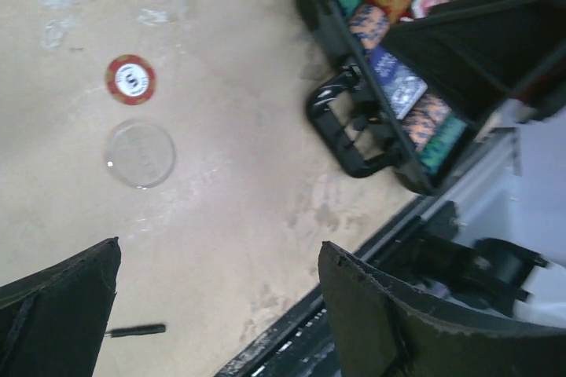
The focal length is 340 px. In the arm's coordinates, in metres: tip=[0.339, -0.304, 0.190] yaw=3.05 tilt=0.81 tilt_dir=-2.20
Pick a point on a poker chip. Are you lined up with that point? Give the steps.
Poker chip: at (129, 74)
Going straight down, the gripper lands at: (131, 188)
Gap right in the image ≈ 0.000 m
Gap up in the image ≈ 0.096 m
Image right, in the arm's axes = (cos(yaw), sin(yaw)) = (cos(3.05), sin(3.05)) = (-0.996, 0.091)
Image up, in the arm's axes = (-sin(yaw), cos(yaw)) = (-0.091, -0.996)
Move = gap right · image right + gap up · image up = 0.000 · (-0.996, 0.091) + 0.096 · (-0.091, -0.996) = (-0.009, -0.096) m
New position = tip + move = (0.339, -0.304) + (-0.009, -0.096) = (0.330, -0.400) m
Length of the move = √((-0.009)² + (-0.096)²) = 0.096 m
Lined up (within 0.02 m)? 0.096 ≥ 0.02, so no
